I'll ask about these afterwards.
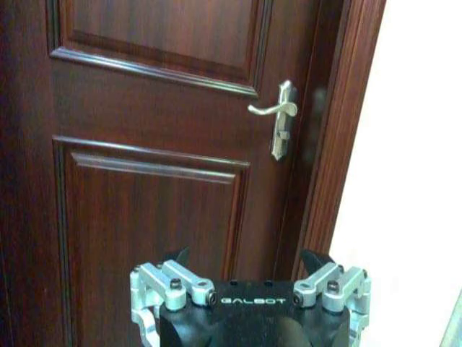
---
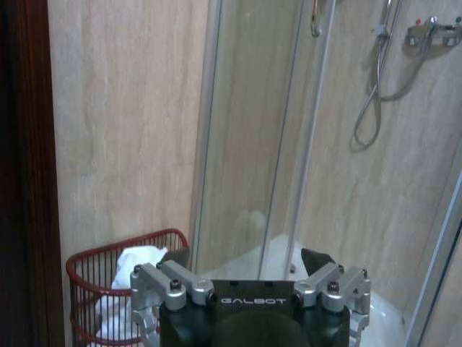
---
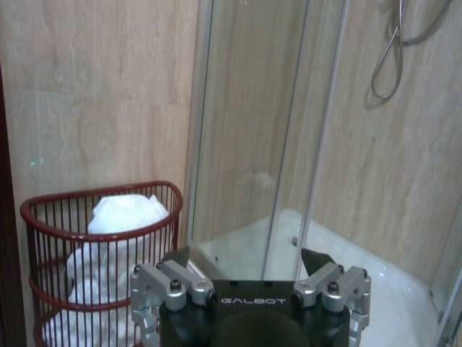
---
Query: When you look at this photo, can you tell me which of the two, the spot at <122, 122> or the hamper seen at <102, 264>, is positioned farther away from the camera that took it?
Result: the spot at <122, 122>
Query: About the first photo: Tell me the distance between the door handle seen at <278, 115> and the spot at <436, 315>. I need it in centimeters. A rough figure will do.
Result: 69 centimeters
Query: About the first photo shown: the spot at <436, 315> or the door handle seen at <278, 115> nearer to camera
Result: the door handle seen at <278, 115>
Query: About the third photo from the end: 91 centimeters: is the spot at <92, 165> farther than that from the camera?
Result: nope
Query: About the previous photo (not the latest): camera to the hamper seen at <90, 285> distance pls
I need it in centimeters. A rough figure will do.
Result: 71 centimeters
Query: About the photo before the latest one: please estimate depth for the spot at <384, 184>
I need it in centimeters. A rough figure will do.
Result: 129 centimeters
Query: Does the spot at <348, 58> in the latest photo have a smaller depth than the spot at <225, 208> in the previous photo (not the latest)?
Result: nope
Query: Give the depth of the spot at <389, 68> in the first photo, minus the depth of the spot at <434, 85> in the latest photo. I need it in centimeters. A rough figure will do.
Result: -52 centimeters
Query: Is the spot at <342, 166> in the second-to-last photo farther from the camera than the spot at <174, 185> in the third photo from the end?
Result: yep
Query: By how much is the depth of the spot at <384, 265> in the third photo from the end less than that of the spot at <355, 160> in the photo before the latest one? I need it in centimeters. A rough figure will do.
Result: 71 centimeters
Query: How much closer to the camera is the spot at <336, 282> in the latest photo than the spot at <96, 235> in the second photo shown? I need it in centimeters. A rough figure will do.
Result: 70 centimeters
